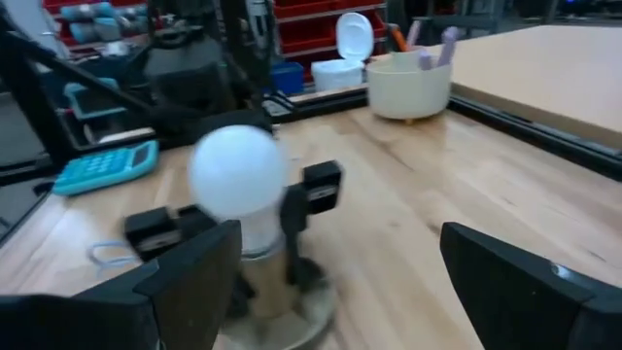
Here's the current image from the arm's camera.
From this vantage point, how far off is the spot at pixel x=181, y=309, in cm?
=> 6.6
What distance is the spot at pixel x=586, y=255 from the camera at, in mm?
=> 256
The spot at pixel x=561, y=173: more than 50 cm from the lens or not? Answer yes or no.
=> No
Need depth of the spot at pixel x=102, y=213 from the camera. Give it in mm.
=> 379
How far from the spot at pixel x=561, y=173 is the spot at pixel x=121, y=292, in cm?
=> 43.5
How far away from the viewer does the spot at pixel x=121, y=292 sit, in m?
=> 0.056
